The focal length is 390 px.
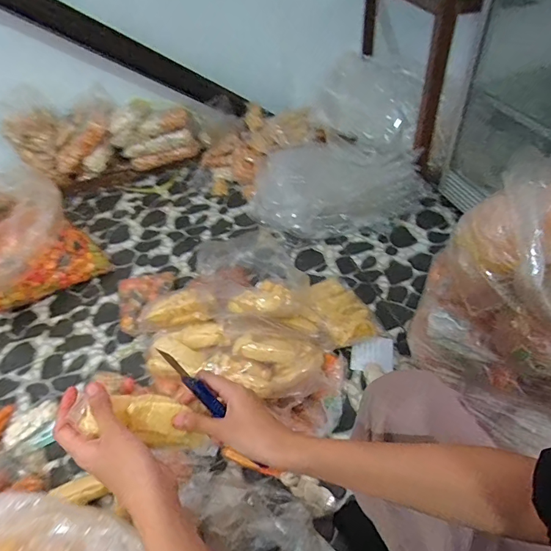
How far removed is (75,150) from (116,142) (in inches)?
5.30

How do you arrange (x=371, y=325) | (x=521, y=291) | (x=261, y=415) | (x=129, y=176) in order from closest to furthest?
(x=261, y=415)
(x=521, y=291)
(x=371, y=325)
(x=129, y=176)

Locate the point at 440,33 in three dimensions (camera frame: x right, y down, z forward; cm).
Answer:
(34.8, -50.9, 82.2)

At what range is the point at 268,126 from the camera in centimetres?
127.1

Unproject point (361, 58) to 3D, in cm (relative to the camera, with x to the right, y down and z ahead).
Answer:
(24.6, -61.7, 111.4)

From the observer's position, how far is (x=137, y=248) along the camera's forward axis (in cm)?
117.7

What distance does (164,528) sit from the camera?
29.4cm

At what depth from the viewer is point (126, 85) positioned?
1224mm

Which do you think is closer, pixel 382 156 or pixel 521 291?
pixel 521 291

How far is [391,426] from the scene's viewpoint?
1.441 feet

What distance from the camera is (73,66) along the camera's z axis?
3.860 ft

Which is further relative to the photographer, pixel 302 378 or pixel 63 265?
pixel 63 265

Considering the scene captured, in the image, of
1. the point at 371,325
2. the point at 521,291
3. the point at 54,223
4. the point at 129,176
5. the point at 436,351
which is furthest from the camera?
the point at 129,176

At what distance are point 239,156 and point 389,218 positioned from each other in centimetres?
52.5

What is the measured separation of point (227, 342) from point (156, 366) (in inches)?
5.88

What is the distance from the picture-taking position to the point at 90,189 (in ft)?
4.448

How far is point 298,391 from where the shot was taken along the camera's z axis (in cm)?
74.3

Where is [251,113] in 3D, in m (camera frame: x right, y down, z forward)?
(-0.078, -0.536, 1.297)

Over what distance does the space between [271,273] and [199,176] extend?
0.553 metres

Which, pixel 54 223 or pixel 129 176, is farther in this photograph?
pixel 129 176

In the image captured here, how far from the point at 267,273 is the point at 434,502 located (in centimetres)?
69.7

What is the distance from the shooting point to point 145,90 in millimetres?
1233

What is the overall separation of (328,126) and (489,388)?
0.865 m
